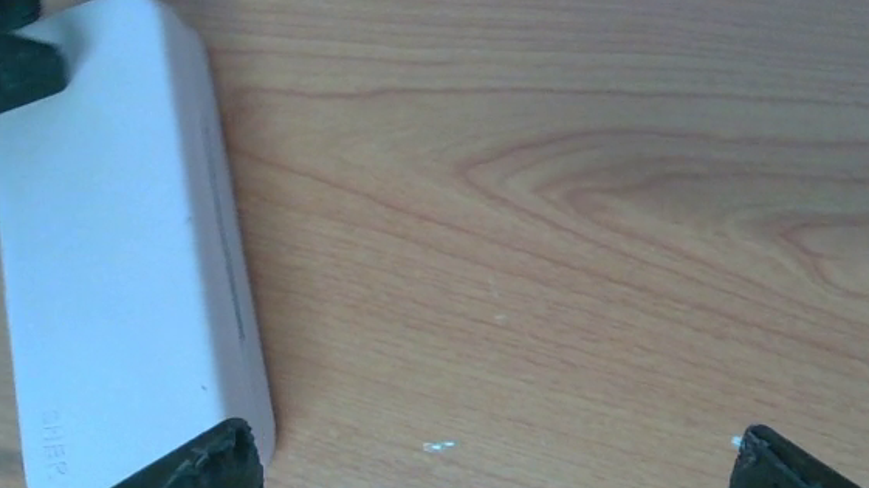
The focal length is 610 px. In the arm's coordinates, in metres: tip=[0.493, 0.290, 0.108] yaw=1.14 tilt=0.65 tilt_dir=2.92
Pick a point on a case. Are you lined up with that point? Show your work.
Case: at (116, 259)
Where the gripper would land if it went straight down: (544, 389)
Gap right in the picture ≈ -0.126 m
Gap up in the picture ≈ 0.039 m
Picture right, in the arm's axes = (cos(yaw), sin(yaw)) = (cos(1.14), sin(1.14)) = (0.418, 0.909)
Picture up, in the arm's axes = (-sin(yaw), cos(yaw)) = (-0.909, 0.418)
Move = gap right × picture right + gap up × picture up = -0.126 × (0.418, 0.909) + 0.039 × (-0.909, 0.418) = (-0.088, -0.098) m
Goal = tip + move = (0.493, 0.290) + (-0.088, -0.098) = (0.405, 0.192) m
Distance to move = √((-0.088)² + (-0.098)²) = 0.132 m
Lined up (within 0.02 m)? 0.132 ≥ 0.02, so no
